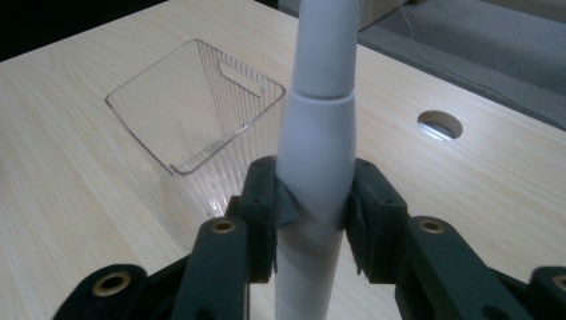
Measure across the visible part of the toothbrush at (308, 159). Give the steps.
Actual size ≈ 2.3 cm
Opposite edges: (277, 158), (354, 161)
Size in pixels = sqrt((354 - 277)^2 + (161 - 158)^2) = 77 px
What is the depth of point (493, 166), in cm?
29.9
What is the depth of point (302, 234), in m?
0.090
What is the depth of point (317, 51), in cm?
7.0
